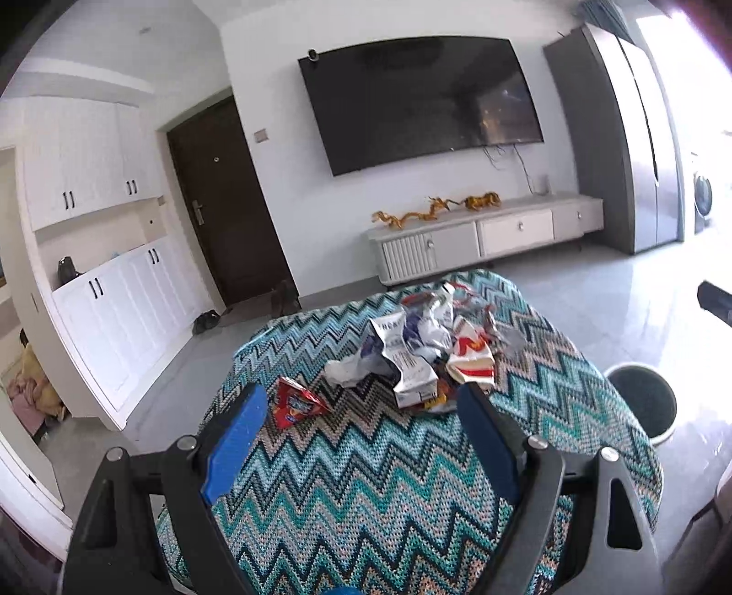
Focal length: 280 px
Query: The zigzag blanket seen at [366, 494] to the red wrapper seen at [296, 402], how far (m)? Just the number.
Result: 0.16
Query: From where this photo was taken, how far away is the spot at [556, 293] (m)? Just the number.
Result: 1.27
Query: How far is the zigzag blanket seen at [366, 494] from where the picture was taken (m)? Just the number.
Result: 0.24
